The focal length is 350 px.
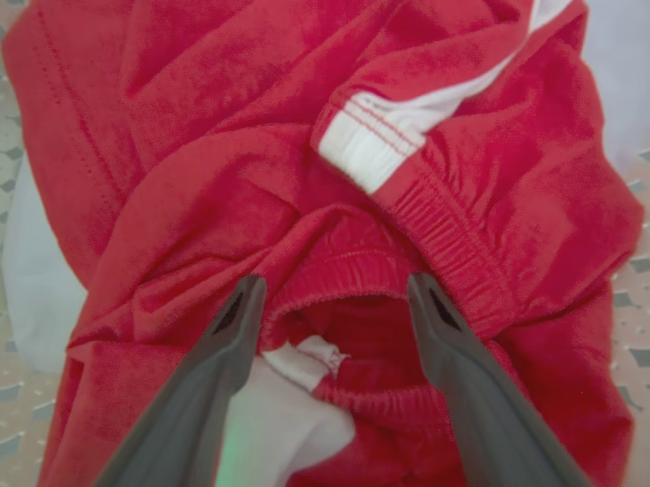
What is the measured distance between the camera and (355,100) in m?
0.098

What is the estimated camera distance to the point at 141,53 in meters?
0.112

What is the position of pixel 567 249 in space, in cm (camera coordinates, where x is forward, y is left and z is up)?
(10.3, -7.3, -0.2)

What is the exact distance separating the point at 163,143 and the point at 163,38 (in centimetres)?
3.2

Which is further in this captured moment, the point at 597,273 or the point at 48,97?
the point at 48,97

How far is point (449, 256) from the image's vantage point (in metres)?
0.101

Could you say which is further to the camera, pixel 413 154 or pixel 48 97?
pixel 48 97

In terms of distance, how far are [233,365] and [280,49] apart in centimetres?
9.4

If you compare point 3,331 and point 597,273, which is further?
point 3,331

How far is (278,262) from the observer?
10.8 cm

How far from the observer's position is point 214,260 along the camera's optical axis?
114mm

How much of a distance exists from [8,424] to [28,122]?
104mm

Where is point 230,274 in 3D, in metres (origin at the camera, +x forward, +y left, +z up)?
(0.110, 0.029, -0.010)

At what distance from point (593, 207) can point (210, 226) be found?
11.9 cm

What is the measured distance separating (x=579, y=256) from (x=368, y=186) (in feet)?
0.218

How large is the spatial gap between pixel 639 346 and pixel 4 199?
21.3 centimetres

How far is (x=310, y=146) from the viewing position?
0.366ft

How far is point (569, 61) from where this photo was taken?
10.6cm

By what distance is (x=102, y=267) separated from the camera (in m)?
0.116

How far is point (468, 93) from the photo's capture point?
4.01 inches

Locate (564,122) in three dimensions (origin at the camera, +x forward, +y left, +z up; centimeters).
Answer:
(10.8, -7.4, 3.8)
